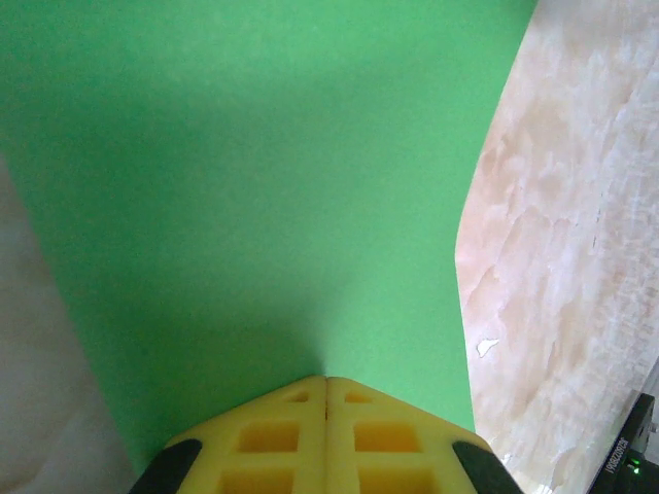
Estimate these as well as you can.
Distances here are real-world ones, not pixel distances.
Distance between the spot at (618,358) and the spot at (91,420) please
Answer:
35.6 centimeters
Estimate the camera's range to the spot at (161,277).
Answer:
6.5 centimeters
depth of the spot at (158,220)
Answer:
6.4 centimeters
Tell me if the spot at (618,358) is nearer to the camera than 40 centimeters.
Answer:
Yes
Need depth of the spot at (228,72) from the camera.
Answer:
6.8 centimeters
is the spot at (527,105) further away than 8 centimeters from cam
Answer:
Yes
